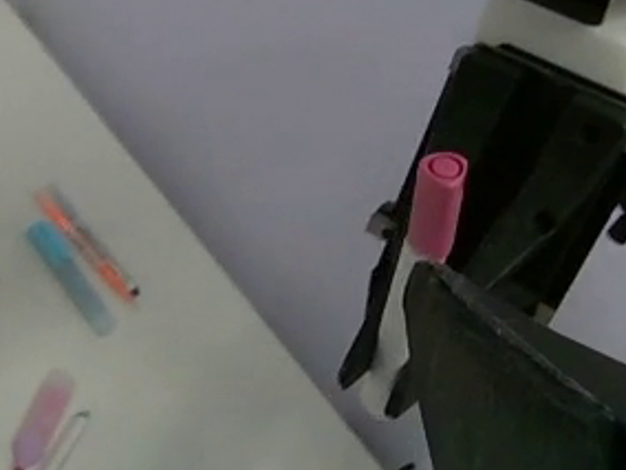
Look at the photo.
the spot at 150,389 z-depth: 0.760 m
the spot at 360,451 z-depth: 0.959 m
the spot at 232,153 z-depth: 0.961 m
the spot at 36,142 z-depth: 0.839 m
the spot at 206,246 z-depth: 1.000 m
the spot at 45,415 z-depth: 0.646 m
